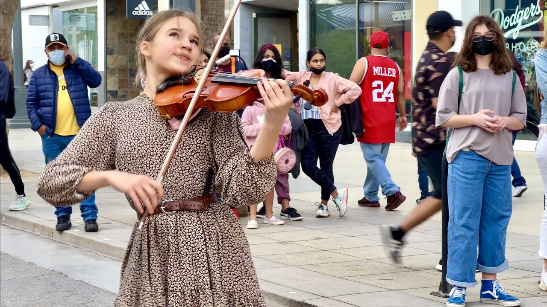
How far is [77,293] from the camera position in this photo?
577cm

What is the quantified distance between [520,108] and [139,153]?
3078mm

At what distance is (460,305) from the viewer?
4.70 metres

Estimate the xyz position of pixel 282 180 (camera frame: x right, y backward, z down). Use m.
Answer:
(0.10, -8.21, 0.31)

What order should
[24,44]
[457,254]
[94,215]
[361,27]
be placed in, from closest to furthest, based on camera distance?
[457,254] → [94,215] → [361,27] → [24,44]

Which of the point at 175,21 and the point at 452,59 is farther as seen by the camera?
the point at 452,59

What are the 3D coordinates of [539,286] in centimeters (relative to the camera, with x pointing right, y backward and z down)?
(188, -512, 94)

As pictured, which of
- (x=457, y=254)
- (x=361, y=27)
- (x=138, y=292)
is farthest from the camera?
(x=361, y=27)

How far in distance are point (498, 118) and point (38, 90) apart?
5.35 metres

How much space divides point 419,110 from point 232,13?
128 inches

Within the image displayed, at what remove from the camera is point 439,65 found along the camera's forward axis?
5.42 meters

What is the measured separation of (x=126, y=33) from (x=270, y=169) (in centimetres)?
2620

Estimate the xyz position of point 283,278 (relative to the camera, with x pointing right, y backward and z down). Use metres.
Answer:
(0.07, -5.57, 0.96)

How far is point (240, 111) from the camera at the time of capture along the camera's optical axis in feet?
25.9

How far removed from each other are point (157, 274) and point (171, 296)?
0.09 m

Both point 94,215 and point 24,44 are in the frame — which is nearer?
point 94,215

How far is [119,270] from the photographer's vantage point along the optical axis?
21.4ft

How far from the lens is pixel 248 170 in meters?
2.38

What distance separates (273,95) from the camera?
225 centimetres

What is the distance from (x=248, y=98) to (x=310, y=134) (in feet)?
19.4

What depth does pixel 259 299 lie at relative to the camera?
2525 mm

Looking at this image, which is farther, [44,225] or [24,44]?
[24,44]

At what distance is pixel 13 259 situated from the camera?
7027mm
